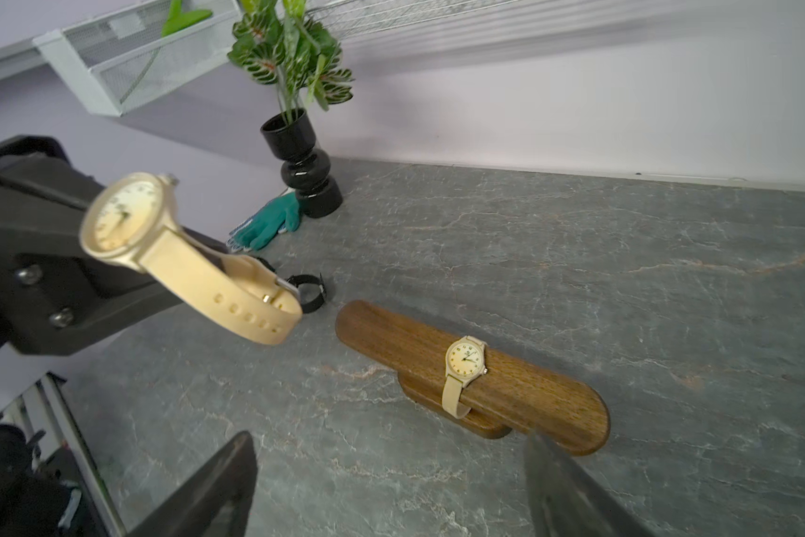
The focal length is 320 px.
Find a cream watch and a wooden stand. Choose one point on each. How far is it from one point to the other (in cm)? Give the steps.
Cream watch: pixel (131, 233), depth ≈ 8.9 cm
Wooden stand: pixel (521, 396), depth ≈ 24.3 cm
Offset across the image ≈ 20.1 cm
Depth offset = 24.3 - 8.9 = 15.4 cm
Distance = √(offset across the image² + depth offset²) = √(20.1² + 15.4²) = 25.3 cm
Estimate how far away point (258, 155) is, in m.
0.784
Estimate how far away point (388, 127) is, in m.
0.712
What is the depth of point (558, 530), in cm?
7.9
